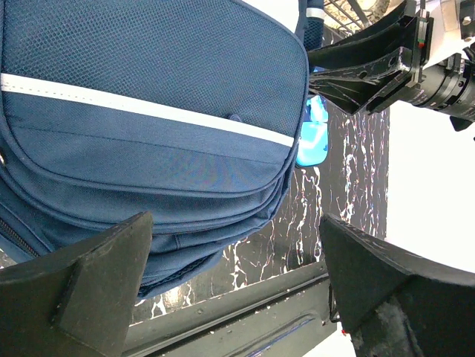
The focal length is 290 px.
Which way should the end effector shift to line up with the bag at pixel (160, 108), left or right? Left
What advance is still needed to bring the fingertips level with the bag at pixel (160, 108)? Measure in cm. 8.8 cm
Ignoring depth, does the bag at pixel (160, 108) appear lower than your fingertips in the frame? No
